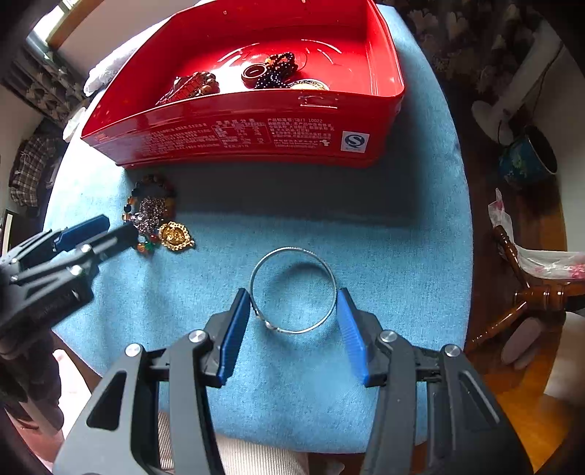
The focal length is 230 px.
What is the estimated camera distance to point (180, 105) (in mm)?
95

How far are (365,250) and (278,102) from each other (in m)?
0.10

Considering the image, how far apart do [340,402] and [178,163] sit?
216 millimetres

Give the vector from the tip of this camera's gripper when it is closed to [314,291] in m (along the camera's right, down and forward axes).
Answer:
(0.012, -0.006, 0.003)

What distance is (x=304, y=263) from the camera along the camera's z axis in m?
0.14

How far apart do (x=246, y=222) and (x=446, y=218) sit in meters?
0.14

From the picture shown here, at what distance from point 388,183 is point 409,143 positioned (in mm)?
43

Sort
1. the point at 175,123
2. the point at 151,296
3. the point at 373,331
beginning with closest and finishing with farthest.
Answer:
the point at 373,331
the point at 175,123
the point at 151,296

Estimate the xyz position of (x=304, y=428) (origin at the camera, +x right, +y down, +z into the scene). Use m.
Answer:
(0.007, 0.128, 0.112)

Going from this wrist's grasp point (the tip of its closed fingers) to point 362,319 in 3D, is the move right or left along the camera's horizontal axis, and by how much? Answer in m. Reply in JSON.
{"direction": "right", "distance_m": 0.028}

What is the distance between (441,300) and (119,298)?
0.25 m

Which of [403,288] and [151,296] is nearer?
[403,288]

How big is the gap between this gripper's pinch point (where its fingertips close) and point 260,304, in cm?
2.2

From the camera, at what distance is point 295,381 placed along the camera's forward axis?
121 millimetres

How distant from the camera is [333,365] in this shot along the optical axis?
12.1 centimetres

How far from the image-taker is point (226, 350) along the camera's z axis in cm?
7.2

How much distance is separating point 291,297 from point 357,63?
0.22 m

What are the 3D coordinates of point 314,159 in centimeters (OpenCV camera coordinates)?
(1.4, -5.4, 14.2)

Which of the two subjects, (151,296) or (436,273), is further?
(151,296)

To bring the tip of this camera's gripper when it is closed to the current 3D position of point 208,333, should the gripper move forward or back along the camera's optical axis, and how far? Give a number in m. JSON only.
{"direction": "back", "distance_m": 0.051}

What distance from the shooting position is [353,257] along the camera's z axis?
0.13 metres

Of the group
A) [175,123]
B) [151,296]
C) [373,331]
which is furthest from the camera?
[151,296]

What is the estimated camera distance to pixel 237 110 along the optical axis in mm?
101

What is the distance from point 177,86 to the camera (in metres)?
0.16

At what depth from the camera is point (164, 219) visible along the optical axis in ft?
0.50

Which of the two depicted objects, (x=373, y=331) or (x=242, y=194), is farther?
(x=242, y=194)

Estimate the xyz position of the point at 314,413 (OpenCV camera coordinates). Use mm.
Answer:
(14, 114, 114)
